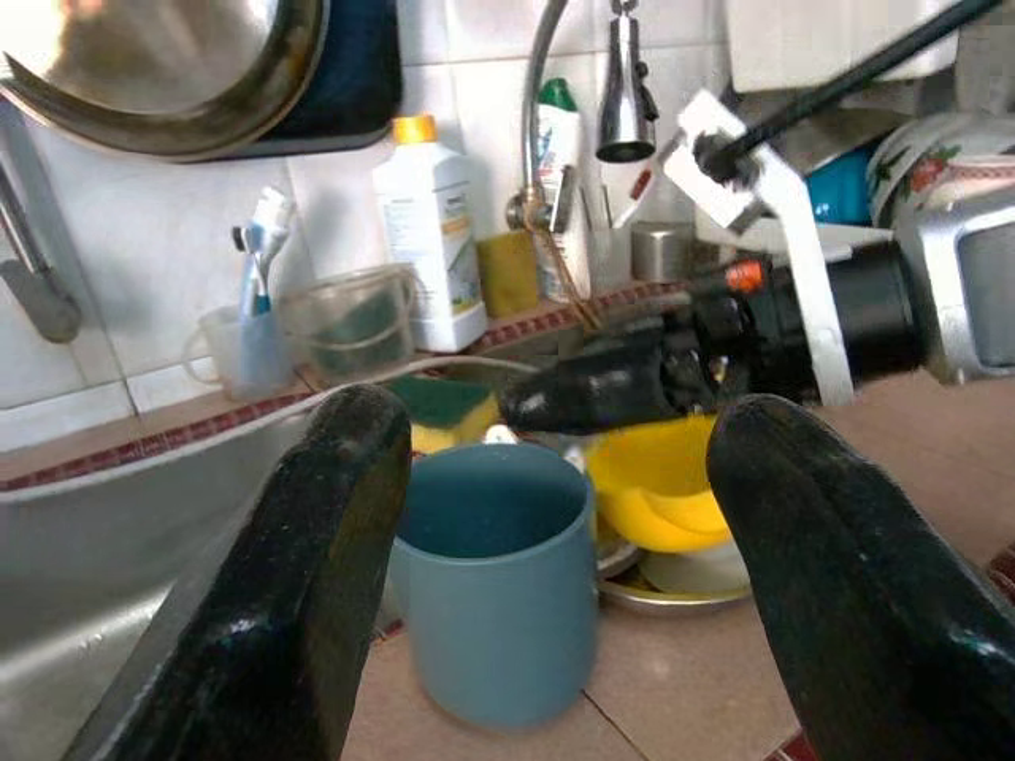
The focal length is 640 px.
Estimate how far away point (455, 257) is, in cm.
62.8
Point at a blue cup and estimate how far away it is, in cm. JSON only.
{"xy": [516, 630], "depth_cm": 22.5}
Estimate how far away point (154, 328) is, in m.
0.586
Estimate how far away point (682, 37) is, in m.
0.826
